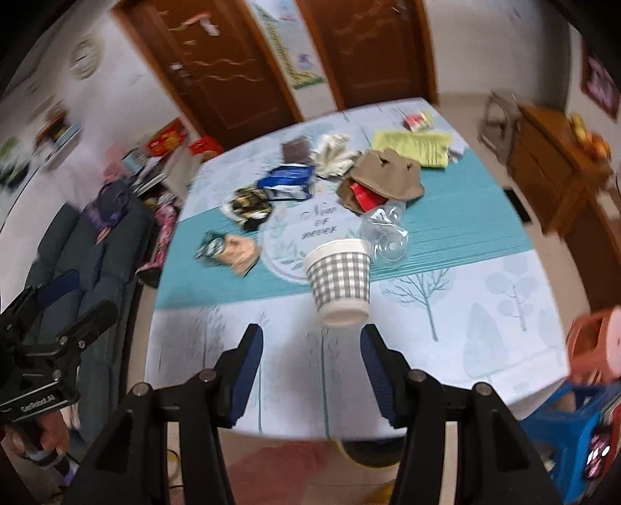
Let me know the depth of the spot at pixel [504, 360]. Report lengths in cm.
18.1 centimeters.
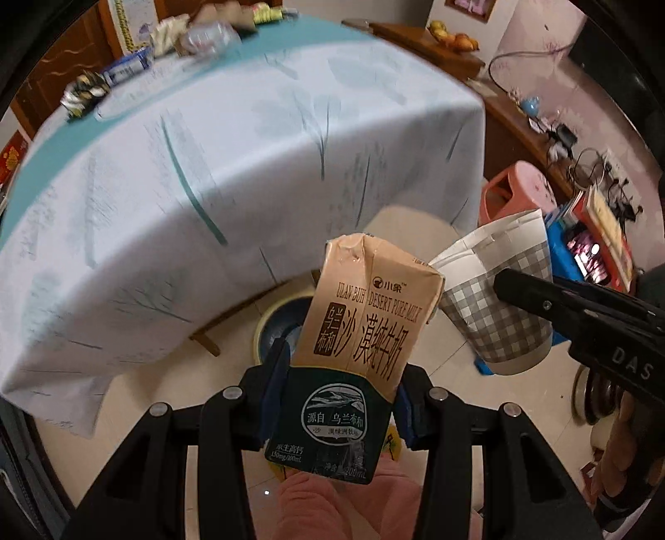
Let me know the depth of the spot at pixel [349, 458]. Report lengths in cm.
7.6 centimeters.
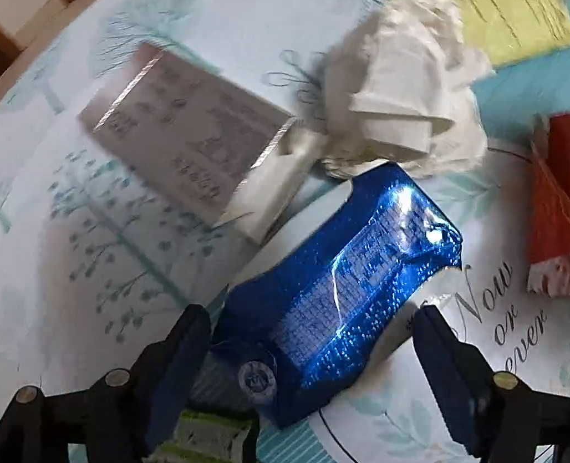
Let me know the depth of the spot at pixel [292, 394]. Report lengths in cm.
10.5 centimeters.
